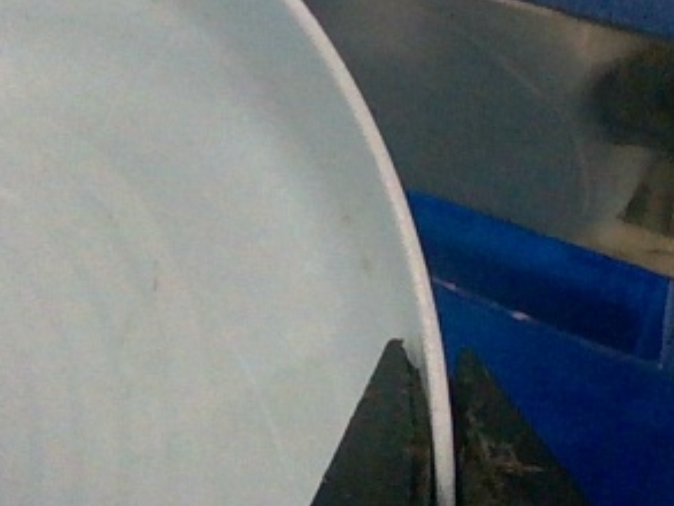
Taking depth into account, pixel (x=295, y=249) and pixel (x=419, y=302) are 2.5 cm apart.
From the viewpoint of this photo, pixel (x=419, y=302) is 9.3 cm away.
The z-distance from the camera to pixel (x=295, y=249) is 11.4 cm.
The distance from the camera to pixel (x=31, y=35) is 13.6 cm.
